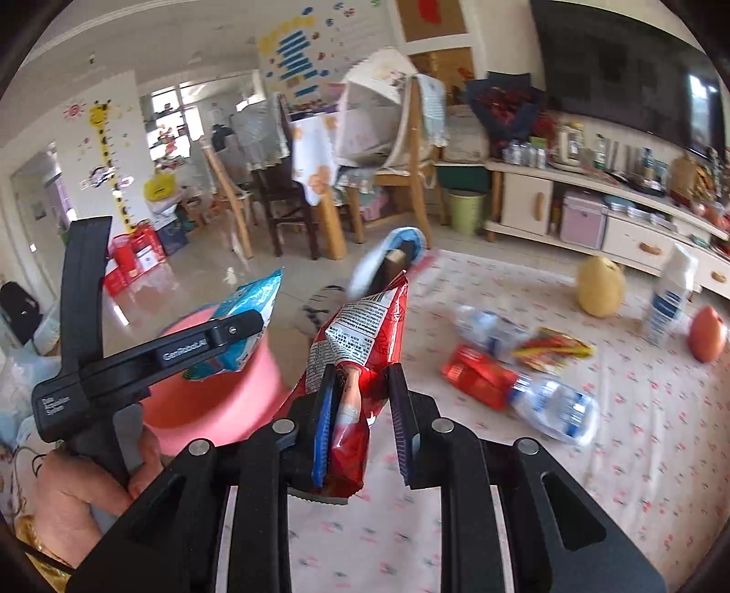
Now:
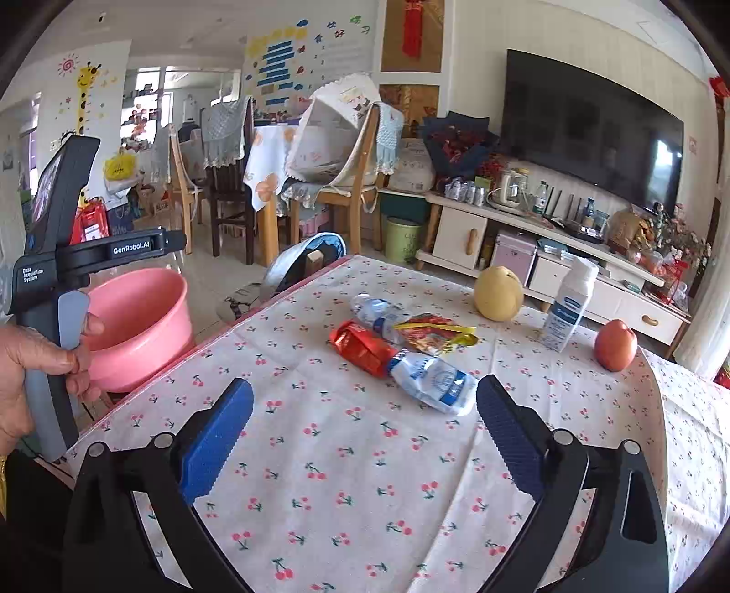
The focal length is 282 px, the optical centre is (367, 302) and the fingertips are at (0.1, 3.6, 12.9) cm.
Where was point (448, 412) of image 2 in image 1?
[571, 442]
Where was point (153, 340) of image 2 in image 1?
[245, 407]
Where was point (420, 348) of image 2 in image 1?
[536, 367]
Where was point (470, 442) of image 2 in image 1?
[589, 469]
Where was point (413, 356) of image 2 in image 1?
[533, 382]
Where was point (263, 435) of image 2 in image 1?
[386, 497]
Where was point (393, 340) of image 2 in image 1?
[507, 360]
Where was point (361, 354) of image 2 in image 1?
[477, 385]
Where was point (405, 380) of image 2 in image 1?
[529, 413]
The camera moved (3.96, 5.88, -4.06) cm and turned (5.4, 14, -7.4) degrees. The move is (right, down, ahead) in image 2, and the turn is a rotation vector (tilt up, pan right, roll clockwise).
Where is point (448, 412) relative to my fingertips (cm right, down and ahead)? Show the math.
In image 1: (571, 442)
Lens distortion: too large to triangulate
Estimated depth ≈ 23.7 cm
Right of the camera ≈ 7.5 cm
Down from the camera ≈ 10.1 cm
From the fingertips = (right, down, depth) - fingertips = (7.5, 10.1, 23.7) - (0.1, 3.6, 12.9) = (7.4, 6.5, 10.8) cm
Between the fingers? no
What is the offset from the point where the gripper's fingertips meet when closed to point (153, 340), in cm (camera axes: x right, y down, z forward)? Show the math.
In image 1: (245, 407)
Lens distortion: significant, but it mostly cancels in the depth
Without the rotation = (245, 407) rotated by (-5.4, -14, 7.4) degrees = (125, 434)
Disparity in y = 434 - 340 = 94 px
Pixels from centre = 434 - 302 = 132 px
Depth = (focal length * move down - pixels from centre * move ahead) / disparity = (282 * 5.88 - 132 * (-4.06)) / 94 = (1658.16 - (-535.92)) / 94 = 2194.08 / 94 = 23.3 cm
Right of the camera ≈ -22.6 cm
Down from the camera ≈ 4.1 cm
From the fingertips = (right, down, depth) - fingertips = (-22.6, 4.1, 23.3) - (0.1, 3.6, 12.9) = (-22.7, 0.5, 10.4) cm
Between the fingers? no
